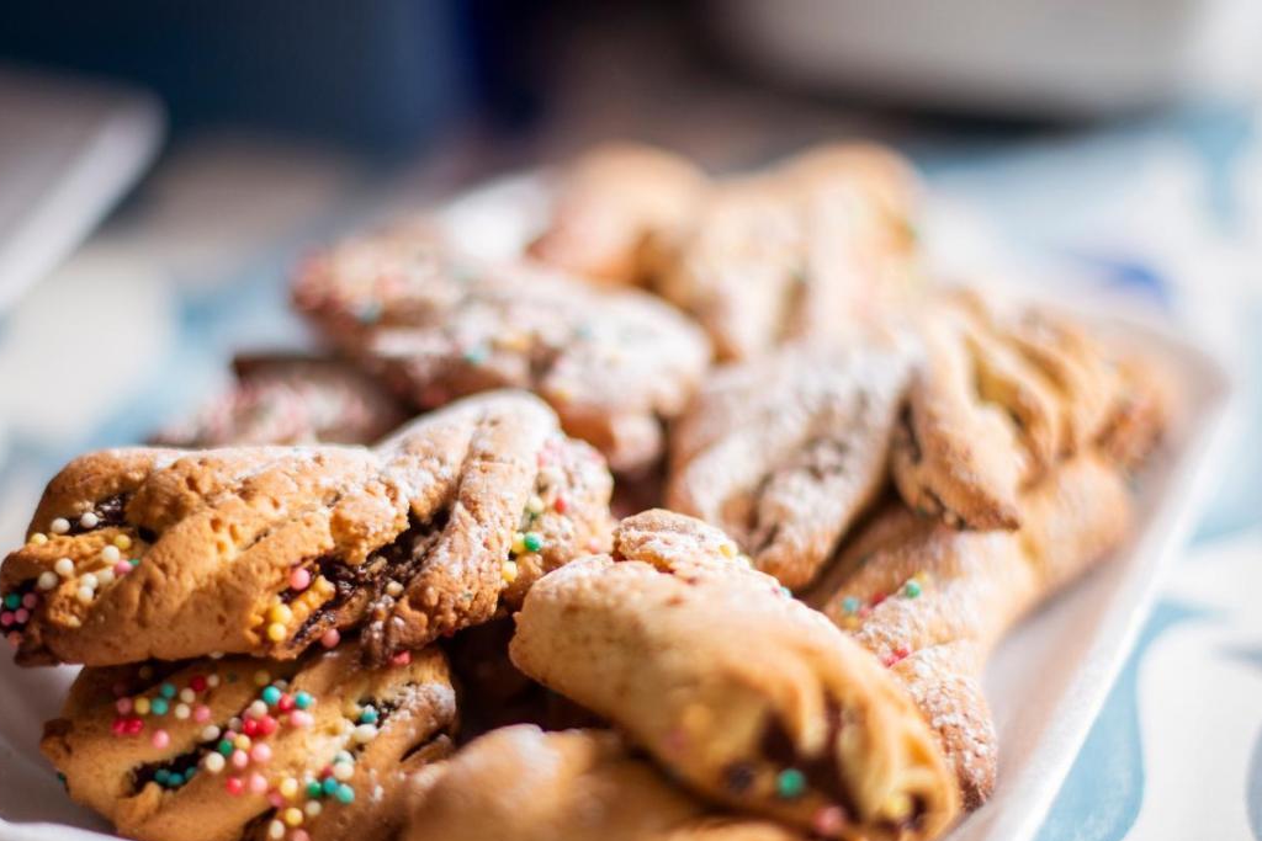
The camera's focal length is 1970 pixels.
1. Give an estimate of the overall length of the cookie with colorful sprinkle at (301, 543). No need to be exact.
9 centimeters.
